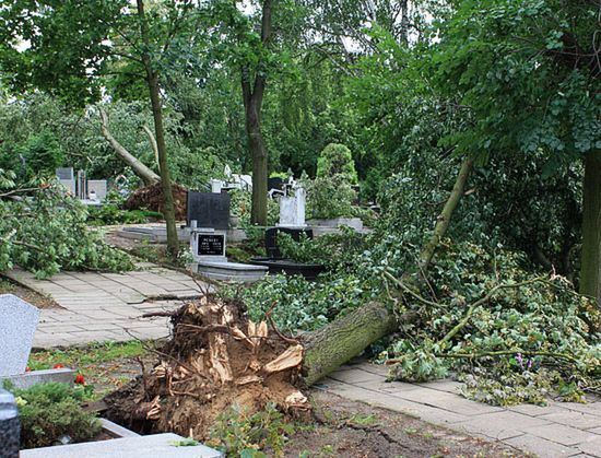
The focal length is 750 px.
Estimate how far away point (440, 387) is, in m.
6.082
